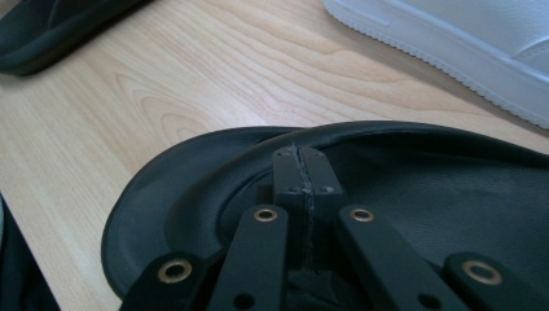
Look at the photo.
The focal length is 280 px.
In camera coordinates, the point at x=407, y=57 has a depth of 20.1 centimetres.
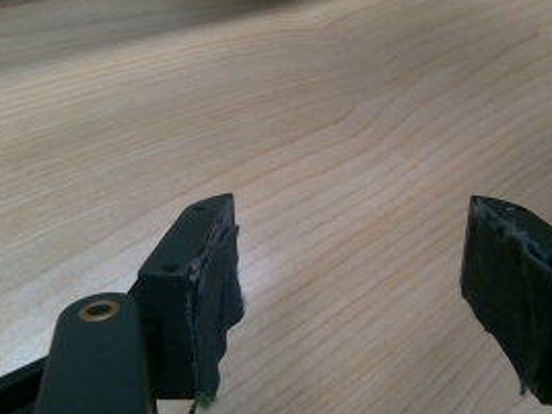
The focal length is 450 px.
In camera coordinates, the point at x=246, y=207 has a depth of 17.1 centimetres.
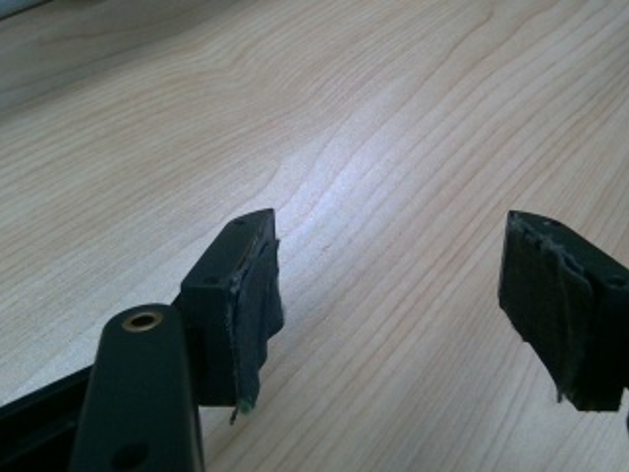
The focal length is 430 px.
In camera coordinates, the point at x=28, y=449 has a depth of 6.1 centimetres.
